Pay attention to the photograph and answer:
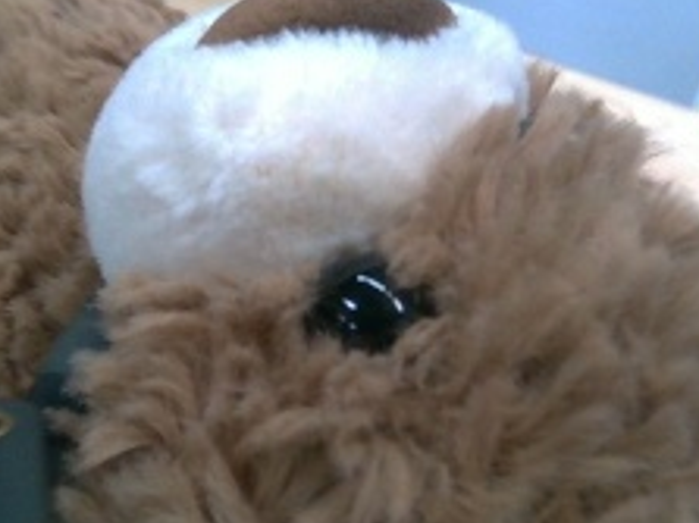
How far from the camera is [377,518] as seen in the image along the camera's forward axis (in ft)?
0.21

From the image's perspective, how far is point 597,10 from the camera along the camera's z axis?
1616mm

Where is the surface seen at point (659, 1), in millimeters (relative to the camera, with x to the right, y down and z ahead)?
(685, -578, 1562)

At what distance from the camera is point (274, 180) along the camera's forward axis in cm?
7.8

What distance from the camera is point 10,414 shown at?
6.8 cm

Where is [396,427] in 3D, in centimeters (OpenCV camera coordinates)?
(0.5, 1.7, 6.9)

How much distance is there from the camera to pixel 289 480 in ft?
0.22

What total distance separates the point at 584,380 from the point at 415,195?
2.7 cm

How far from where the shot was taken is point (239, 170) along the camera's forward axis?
7.8 cm

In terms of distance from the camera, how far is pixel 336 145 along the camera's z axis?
79 millimetres

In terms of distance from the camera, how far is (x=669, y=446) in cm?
7.1

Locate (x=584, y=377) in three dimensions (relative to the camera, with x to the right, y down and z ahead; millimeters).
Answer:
(24, 12, 72)

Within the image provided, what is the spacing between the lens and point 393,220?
0.265 feet
